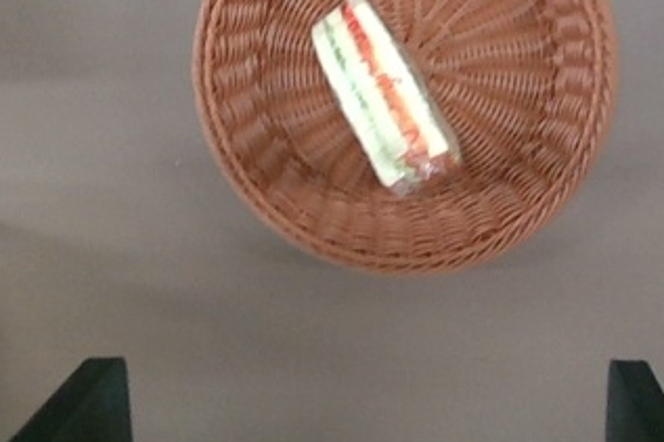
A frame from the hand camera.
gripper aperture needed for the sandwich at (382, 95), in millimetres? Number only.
52
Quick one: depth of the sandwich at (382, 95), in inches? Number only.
20.7
